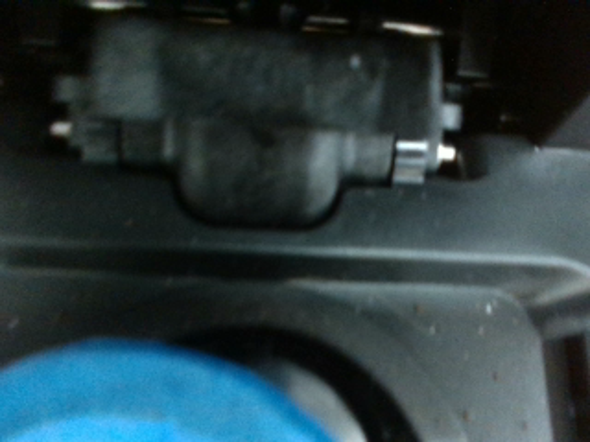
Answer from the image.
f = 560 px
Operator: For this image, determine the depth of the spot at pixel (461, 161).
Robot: 86 mm
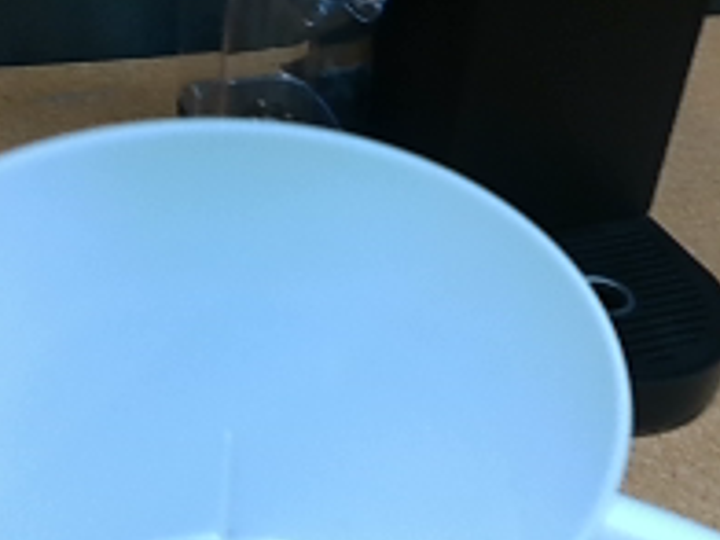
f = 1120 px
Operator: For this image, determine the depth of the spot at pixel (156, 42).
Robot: 716 mm
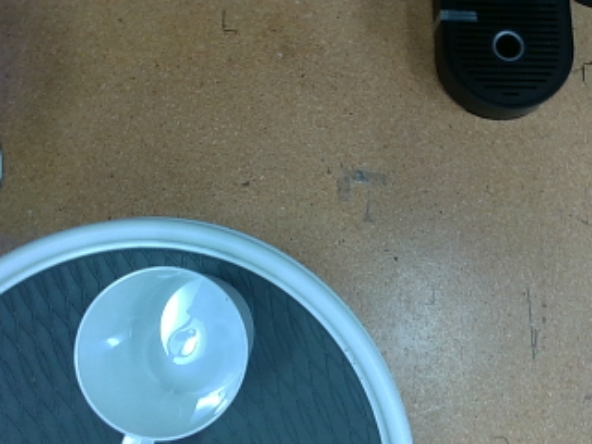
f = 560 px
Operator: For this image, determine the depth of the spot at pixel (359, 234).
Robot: 509 mm
